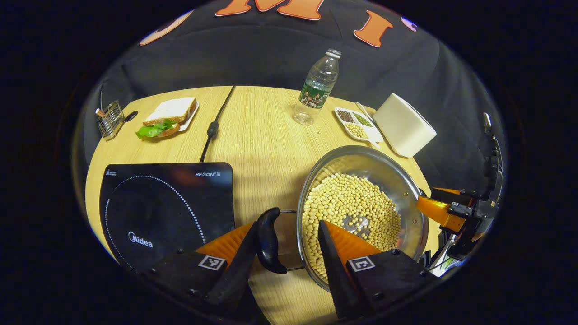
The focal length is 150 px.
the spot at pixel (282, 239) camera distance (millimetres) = 169
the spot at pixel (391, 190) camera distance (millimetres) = 238
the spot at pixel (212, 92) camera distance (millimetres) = 352
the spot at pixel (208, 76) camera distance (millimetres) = 366
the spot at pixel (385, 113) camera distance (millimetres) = 387
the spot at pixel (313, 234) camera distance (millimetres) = 168
